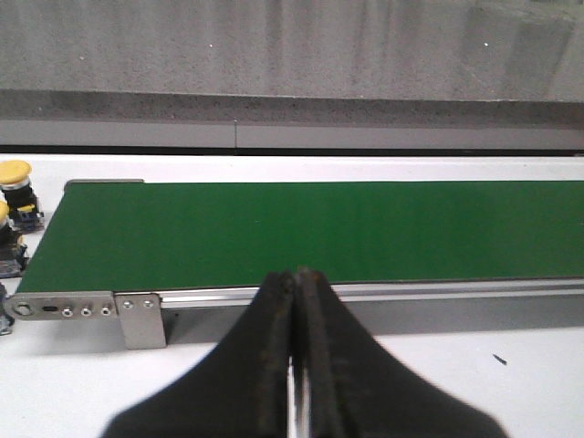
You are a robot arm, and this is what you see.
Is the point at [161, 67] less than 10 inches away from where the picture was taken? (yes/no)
No

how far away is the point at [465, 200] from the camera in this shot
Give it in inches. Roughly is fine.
19 inches

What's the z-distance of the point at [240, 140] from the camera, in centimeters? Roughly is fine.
65 centimeters

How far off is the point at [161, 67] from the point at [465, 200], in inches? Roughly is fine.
18 inches

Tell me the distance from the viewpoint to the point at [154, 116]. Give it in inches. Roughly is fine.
24 inches

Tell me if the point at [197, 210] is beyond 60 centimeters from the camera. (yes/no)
No

